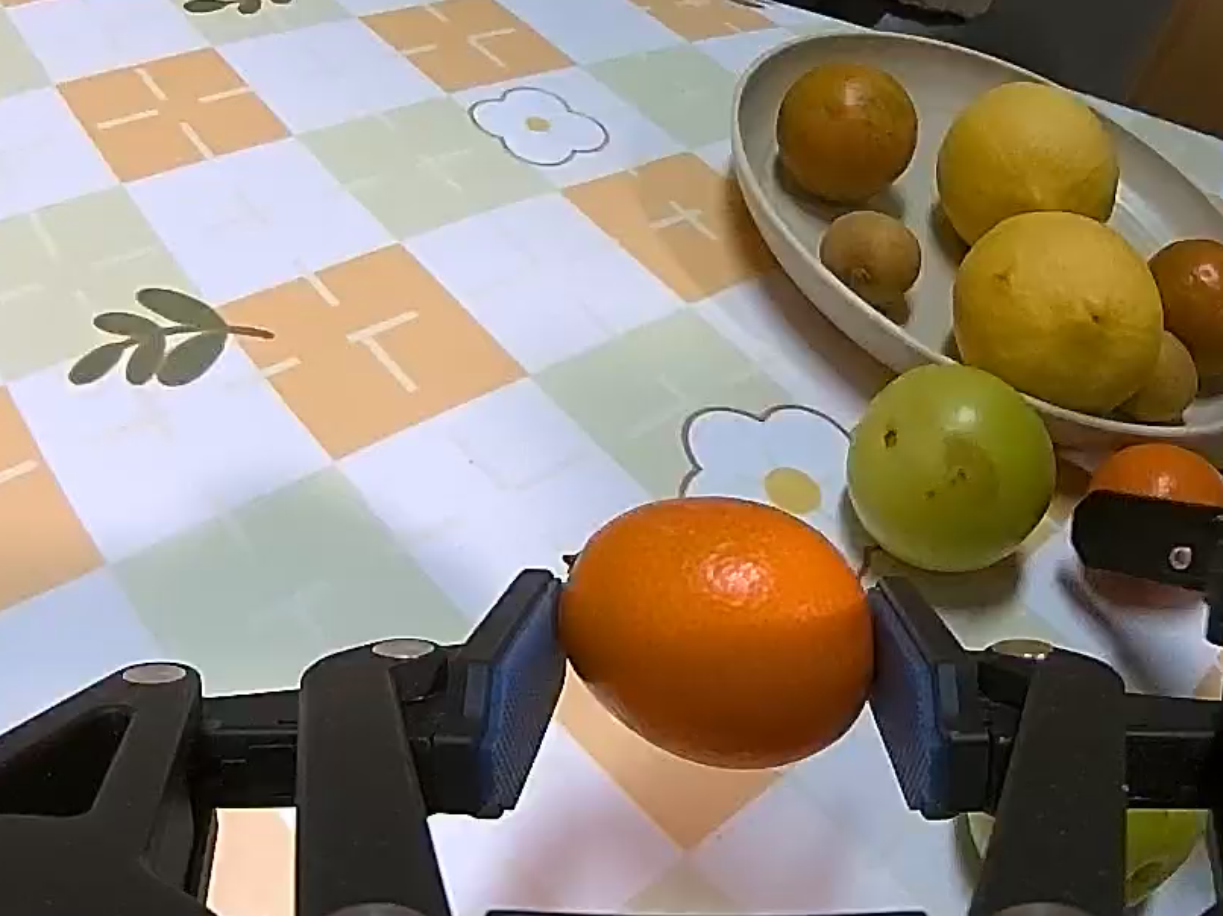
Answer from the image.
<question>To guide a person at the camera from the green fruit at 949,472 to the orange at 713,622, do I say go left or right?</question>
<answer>Left</answer>
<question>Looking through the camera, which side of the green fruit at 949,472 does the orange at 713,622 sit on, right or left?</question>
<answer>Left</answer>
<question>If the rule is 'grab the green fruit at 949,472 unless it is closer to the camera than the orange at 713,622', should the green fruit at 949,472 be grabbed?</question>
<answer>Yes</answer>
